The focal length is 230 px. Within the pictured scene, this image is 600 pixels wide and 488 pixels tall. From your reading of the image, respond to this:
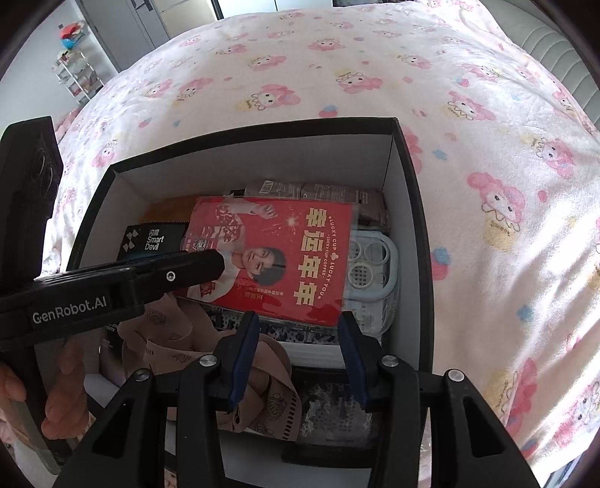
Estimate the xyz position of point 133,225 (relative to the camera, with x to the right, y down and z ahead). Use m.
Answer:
(-0.198, -0.040, 0.229)

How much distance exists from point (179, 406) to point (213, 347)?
10.5cm

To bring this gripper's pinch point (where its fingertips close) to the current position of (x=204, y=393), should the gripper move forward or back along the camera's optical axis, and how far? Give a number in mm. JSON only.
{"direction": "back", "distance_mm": 69}

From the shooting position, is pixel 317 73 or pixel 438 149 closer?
pixel 438 149

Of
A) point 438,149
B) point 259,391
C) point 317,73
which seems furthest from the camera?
point 317,73

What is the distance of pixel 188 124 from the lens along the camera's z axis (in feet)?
1.021

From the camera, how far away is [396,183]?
0.153 metres

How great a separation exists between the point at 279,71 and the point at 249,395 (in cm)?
48.5

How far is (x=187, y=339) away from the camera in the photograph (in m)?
0.146

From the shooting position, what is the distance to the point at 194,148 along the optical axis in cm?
17.1

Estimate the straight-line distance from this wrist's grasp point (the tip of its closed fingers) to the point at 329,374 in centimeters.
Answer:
4.3

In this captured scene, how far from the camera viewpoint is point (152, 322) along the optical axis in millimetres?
144

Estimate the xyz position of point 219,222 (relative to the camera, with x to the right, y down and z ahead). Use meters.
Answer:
(-0.065, -0.030, 0.187)

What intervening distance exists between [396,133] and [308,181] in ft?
0.304

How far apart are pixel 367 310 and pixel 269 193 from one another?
5.06 inches

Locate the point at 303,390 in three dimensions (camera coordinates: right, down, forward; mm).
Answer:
(4, 92, 142)

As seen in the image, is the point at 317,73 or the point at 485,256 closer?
the point at 485,256

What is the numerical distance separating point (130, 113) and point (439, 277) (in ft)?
2.192

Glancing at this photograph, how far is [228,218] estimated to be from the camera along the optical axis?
0.186 metres

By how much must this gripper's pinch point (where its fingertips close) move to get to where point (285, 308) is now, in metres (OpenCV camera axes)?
(-0.010, -0.002, 0.029)

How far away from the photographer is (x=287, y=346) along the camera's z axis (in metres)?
0.150

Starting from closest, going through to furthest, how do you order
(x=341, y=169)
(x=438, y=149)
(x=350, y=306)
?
1. (x=350, y=306)
2. (x=341, y=169)
3. (x=438, y=149)

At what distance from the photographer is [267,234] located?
0.574ft

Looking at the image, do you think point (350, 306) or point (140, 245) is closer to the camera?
point (350, 306)

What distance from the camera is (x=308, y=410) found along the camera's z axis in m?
0.139

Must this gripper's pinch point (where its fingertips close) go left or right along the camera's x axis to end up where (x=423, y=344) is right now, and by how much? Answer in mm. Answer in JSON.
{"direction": "right", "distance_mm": 57}

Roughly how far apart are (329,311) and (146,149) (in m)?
0.394
